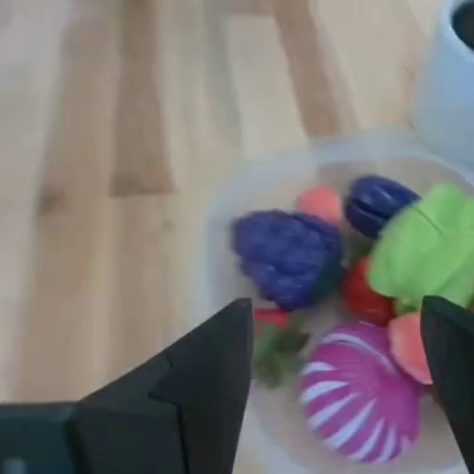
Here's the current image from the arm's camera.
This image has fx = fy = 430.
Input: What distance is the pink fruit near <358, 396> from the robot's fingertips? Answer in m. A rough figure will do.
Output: The pink fruit near <358, 396> is 0.07 metres away.
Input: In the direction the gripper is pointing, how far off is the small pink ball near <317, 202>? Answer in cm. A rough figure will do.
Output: 13 centimetres.
